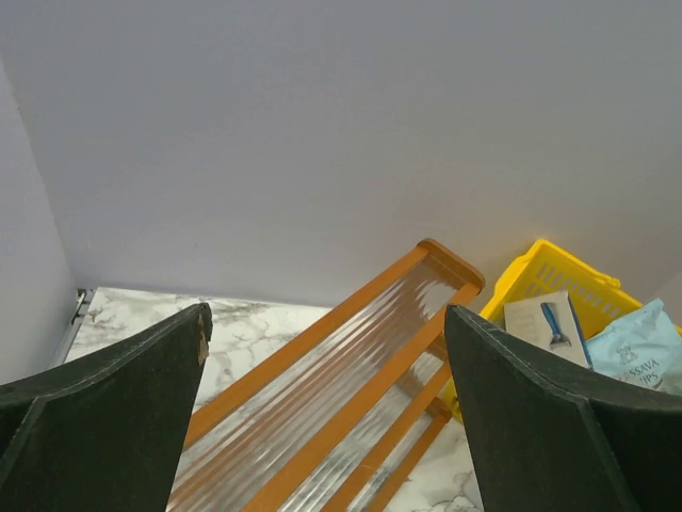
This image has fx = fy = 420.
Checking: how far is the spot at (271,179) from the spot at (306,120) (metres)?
That's roughly 0.112 m.
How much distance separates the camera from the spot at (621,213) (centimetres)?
76.1 cm, roughly.
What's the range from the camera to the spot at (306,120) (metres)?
The depth is 0.589 m.
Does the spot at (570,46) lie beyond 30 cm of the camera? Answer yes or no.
Yes
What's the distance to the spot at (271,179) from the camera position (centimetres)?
I'd estimate 65.0 cm.
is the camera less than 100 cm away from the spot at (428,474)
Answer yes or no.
Yes
